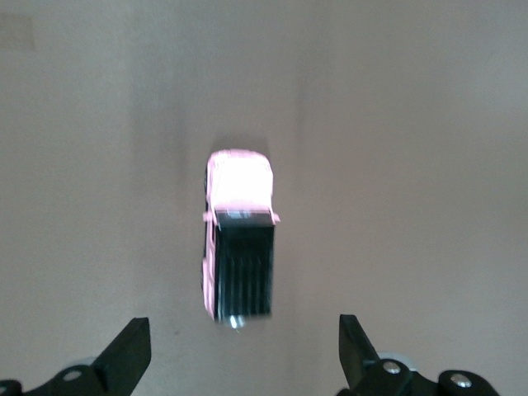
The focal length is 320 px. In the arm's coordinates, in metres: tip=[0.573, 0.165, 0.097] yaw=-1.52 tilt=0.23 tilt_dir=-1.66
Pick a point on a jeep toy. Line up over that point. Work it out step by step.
Jeep toy: at (238, 247)
Going straight down, the gripper lands at: (234, 288)
Gap right in the image ≈ 0.002 m
Gap up in the image ≈ 0.028 m
Image right, in the arm's axes = (cos(yaw), sin(yaw)) = (cos(-1.52), sin(-1.52)) = (0.051, -0.999)
Image up, in the arm's axes = (-sin(yaw), cos(yaw)) = (0.999, 0.051)
Move = gap right · image right + gap up · image up = 0.002 · (0.051, -0.999) + 0.028 · (0.999, 0.051) = (0.028, -0.001) m
New position = tip + move = (0.573, 0.165) + (0.028, -0.001) = (0.601, 0.164) m
Length of the move = √(0.028² + (-0.001)²) = 0.028 m
Lined up to begin with (within 0.02 m)? 0.028 ≥ 0.02, so no
